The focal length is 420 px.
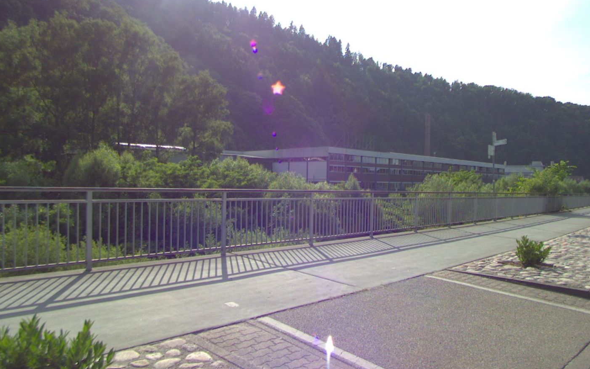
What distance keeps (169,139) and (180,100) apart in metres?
10.1

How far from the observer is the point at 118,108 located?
67.4 m

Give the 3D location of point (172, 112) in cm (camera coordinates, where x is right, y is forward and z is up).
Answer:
(-2059, 6952, 1165)

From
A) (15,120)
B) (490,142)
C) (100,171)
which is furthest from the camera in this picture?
(15,120)

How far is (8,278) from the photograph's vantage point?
2087cm

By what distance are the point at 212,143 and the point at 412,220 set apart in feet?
221

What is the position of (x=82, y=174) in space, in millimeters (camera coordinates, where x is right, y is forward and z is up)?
(-17710, 34174, 809)

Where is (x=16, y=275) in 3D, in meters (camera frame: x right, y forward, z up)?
(-16.17, 23.69, -5.04)

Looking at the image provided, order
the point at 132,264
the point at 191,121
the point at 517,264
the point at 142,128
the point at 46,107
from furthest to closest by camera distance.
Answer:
the point at 191,121
the point at 142,128
the point at 46,107
the point at 132,264
the point at 517,264

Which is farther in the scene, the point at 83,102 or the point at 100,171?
the point at 83,102

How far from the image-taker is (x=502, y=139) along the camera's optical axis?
17722 millimetres

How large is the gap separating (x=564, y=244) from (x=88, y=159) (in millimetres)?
35009

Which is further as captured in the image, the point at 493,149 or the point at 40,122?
the point at 40,122

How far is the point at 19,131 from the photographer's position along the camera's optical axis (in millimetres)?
54521

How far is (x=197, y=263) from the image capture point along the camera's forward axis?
88.5ft

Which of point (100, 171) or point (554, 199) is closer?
point (554, 199)

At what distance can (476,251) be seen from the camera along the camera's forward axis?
9.37m

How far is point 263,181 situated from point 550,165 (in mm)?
30067

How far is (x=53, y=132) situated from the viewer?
178 feet

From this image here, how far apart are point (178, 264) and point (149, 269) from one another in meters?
1.96

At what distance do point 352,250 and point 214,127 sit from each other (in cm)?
7266

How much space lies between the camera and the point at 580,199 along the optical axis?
33.4 metres

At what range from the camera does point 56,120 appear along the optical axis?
192ft
